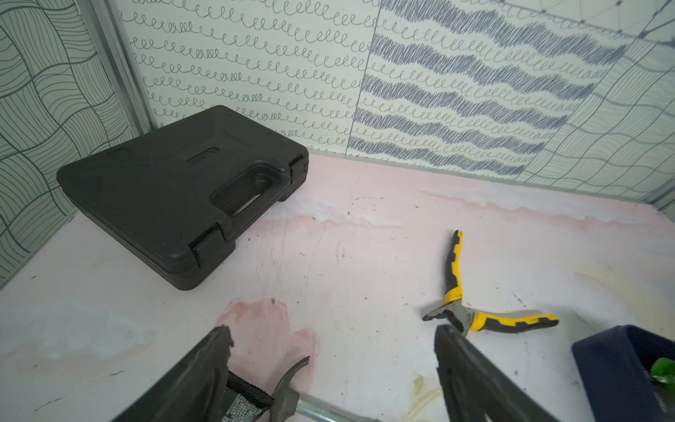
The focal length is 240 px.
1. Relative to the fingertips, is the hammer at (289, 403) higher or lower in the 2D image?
lower
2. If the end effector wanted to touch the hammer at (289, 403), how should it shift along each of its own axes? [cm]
left: 3.5 / down: 13.6 / forward: 4.2
